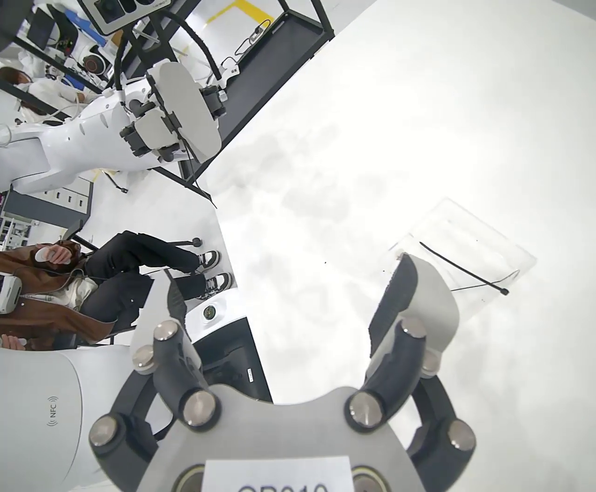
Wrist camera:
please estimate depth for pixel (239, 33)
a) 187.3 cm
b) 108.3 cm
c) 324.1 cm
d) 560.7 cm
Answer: a
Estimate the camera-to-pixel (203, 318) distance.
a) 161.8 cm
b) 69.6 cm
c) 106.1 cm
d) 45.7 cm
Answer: b
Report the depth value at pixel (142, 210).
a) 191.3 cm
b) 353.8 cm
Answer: a
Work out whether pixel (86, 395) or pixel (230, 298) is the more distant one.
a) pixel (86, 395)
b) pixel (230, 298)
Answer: b
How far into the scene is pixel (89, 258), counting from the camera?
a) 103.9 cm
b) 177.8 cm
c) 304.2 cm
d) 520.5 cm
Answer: a
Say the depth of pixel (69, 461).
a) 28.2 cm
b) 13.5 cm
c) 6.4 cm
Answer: a
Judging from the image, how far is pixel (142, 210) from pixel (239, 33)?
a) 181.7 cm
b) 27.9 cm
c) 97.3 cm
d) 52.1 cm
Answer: a
